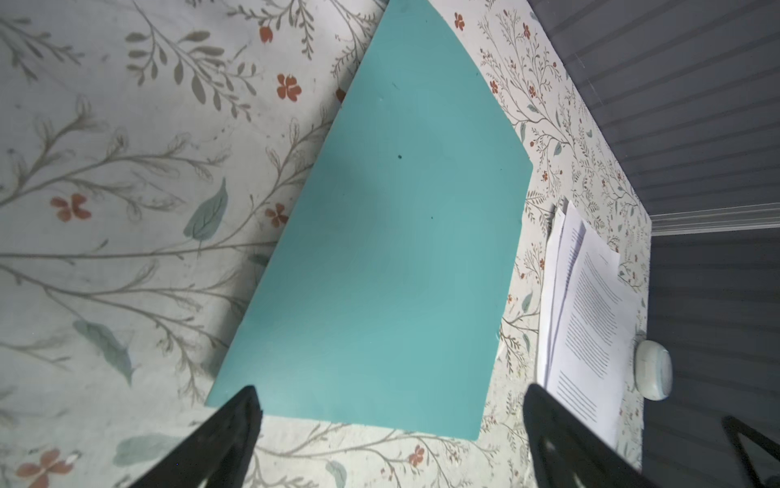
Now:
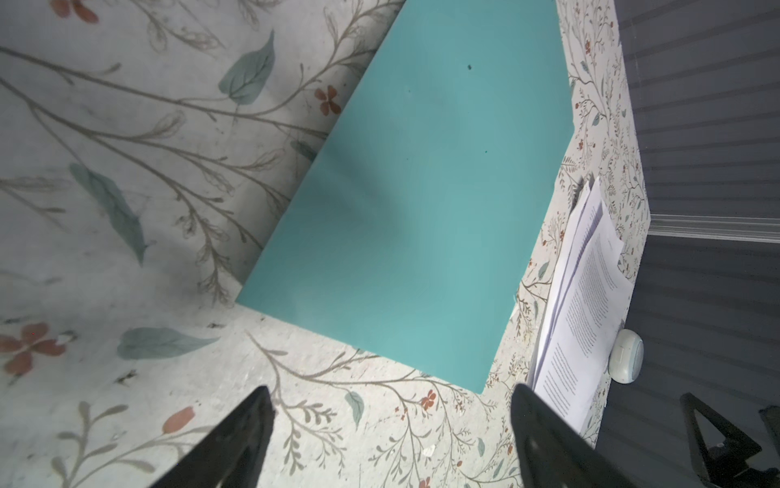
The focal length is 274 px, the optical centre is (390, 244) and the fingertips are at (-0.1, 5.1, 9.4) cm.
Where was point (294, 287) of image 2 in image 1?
[261, 374]
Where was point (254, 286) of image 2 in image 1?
[224, 381]
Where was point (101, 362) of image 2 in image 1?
[101, 472]
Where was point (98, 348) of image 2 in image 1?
[99, 461]
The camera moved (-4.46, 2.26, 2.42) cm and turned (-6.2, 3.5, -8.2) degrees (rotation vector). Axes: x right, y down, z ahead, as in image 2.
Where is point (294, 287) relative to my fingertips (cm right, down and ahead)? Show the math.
In image 1: (261, 374)
Lens distortion: small
Corrected for the turn = (261, 374) rotated by (6.2, -3.5, 8.2) degrees = (231, 323)
Shift in x = 231 - 294 = -63 px
Pixels from centre = 231 - 390 = -159 px
Depth = (focal length * move right - pixels from centre * move ahead) / shift = (274 * (-4.46) - (-159) * 2.42) / (-63) = (-1222.04 - (-384.78)) / (-63) = -837.26 / (-63) = 13.3 cm
Right of the camera = (x - centre x) * depth / focal length = (294 - 390) * 13.3 / 274 = -4.7 cm
Down from the camera = (y - centre y) * depth / focal length = (287 - 244) * 13.3 / 274 = 2.1 cm
Offset = (right, down, depth) - fingertips = (-4.7, 2.1, 13.3) - (-0.1, 5.1, 9.4) = (-4.6, -3.0, 3.9) cm
If I closed now, would that point be between the fingertips? no
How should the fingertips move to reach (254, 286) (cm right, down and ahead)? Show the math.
In image 1: (224, 381)
Lens distortion: small
Corrected for the turn = (224, 381) rotated by (6.2, -3.5, 8.2) degrees = (192, 325)
Shift in x = 192 - 254 = -62 px
Pixels from centre = 192 - 390 = -198 px
Depth = (focal length * move right - pixels from centre * move ahead) / shift = (274 * (-4.46) - (-198) * 2.42) / (-62) = (-1222.04 - (-479.16)) / (-62) = -742.88 / (-62) = 12.0 cm
Right of the camera ~ -5.9 cm
Down from the camera ~ 1.7 cm
Offset = (right, down, depth) - fingertips = (-5.9, 1.7, 12.0) - (-0.1, 5.1, 9.4) = (-5.8, -3.4, 2.6) cm
If I closed now, would that point be between the fingertips? no
